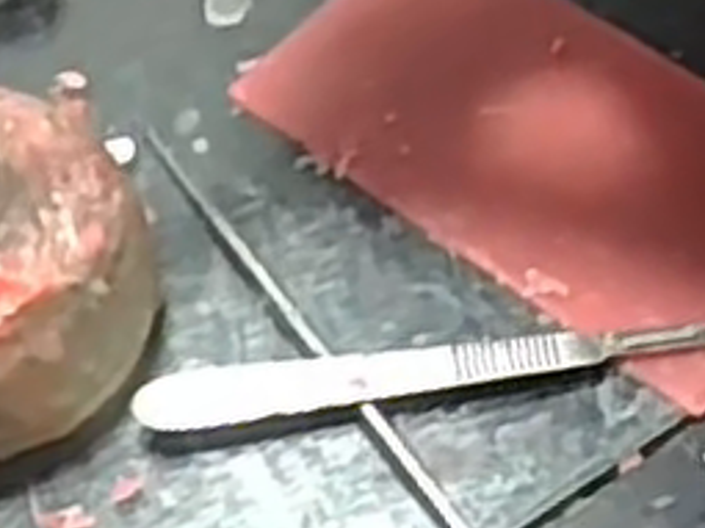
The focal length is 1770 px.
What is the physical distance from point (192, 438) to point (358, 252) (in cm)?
5.8

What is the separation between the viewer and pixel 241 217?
421 mm

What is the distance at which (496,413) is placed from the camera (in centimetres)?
38.7

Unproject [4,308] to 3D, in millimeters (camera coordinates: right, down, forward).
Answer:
(-68, 9, 360)

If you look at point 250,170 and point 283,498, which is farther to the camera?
point 250,170

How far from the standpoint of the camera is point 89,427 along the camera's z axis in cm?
39.4

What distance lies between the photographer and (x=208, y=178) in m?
0.429

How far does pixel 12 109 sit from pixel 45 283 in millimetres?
44

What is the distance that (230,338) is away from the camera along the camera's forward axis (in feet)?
1.334

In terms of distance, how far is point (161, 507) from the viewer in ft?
1.263

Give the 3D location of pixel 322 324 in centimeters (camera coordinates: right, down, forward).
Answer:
(-0.7, 1.4, 40.5)

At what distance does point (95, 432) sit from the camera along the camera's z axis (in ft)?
1.292

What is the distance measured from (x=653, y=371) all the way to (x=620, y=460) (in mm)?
21

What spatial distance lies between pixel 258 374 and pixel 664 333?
9.0cm

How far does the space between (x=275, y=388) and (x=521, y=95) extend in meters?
0.099

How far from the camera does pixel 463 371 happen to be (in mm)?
386

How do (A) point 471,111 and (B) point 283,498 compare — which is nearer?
(B) point 283,498

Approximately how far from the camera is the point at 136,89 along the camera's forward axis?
447mm

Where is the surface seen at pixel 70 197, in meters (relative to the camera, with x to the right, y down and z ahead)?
(-0.057, -0.014, 0.373)

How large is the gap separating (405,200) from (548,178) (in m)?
0.034

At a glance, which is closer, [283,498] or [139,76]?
[283,498]
